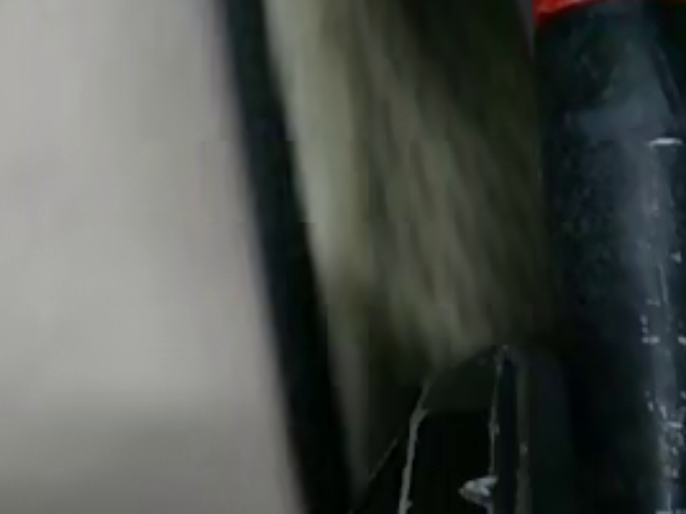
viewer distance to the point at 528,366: 9 cm
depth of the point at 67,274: 13 cm
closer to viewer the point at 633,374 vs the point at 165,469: The point at 633,374
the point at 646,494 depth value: 8 cm
